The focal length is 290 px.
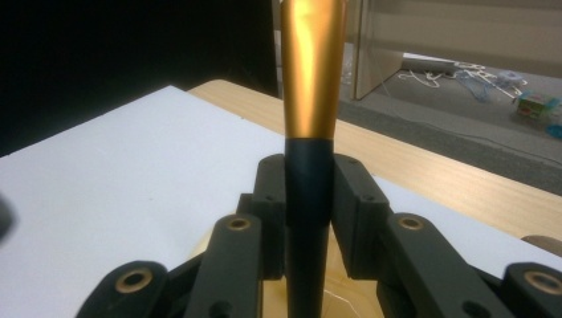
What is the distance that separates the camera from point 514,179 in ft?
4.10

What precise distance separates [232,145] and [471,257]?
0.26 metres

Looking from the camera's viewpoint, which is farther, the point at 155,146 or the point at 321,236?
the point at 155,146

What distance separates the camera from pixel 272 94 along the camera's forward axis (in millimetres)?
1436

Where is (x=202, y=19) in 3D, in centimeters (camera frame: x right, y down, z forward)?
(-26.5, -47.2, 97.1)

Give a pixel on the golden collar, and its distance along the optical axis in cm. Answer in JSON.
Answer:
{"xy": [312, 73], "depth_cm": 7.9}

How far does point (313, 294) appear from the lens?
0.10m

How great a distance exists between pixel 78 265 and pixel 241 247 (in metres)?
0.25

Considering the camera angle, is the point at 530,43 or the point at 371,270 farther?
the point at 530,43

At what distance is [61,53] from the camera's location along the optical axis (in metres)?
0.66

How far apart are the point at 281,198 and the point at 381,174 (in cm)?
27.1

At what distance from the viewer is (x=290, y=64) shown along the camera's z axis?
0.08 meters

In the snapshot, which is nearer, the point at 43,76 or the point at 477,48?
the point at 43,76

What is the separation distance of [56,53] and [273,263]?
0.80 metres

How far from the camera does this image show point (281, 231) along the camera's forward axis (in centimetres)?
7.4

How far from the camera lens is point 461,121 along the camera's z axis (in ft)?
5.21

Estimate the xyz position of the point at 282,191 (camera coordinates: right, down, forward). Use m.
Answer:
(0.001, 0.009, 0.077)

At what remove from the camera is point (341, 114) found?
1734 millimetres
